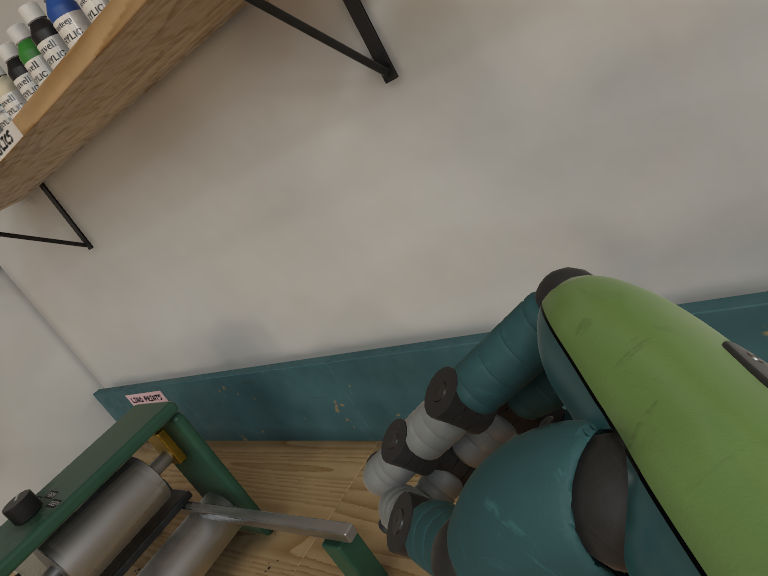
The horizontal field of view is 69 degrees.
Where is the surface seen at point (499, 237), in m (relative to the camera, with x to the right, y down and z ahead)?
(0.126, -0.055, 0.612)

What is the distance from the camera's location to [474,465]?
0.183 m

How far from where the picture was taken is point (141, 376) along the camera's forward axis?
4.245 ft

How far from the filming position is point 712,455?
76 mm

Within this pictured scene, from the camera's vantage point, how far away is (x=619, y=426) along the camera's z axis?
0.301ft

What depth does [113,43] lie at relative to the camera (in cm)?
46.5

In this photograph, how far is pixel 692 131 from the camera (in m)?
0.464

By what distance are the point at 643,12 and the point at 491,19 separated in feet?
0.402

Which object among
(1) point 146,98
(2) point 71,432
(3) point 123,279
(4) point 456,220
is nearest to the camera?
(4) point 456,220

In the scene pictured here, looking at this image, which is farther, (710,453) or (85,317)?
(85,317)

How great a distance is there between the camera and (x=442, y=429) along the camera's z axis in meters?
0.162

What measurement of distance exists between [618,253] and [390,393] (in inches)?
14.71

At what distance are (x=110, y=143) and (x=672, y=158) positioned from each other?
2.518ft

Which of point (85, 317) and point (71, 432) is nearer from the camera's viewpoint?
point (85, 317)

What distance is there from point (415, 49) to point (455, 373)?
0.455 meters

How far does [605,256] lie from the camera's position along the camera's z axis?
0.565m

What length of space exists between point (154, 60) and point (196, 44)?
2.47 inches

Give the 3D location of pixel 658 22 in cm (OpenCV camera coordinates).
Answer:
(21.2, -20.5, 43.2)

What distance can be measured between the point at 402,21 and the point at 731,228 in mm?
352

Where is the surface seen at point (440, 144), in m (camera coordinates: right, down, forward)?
(0.059, -0.149, 0.583)

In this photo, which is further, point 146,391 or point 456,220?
point 146,391

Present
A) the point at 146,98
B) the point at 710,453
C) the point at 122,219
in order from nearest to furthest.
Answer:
the point at 710,453 → the point at 146,98 → the point at 122,219

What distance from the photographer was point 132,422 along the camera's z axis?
739 mm
